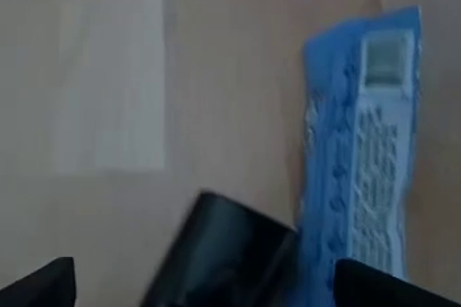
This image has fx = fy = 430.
Operator: Where in the image do you see a blue crinkly plastic packet, and how far from the camera (in centimetres)? Answer in JSON.
Robot: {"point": [352, 187], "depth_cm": 12.7}
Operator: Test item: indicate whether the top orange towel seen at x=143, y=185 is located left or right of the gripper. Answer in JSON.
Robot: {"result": null}
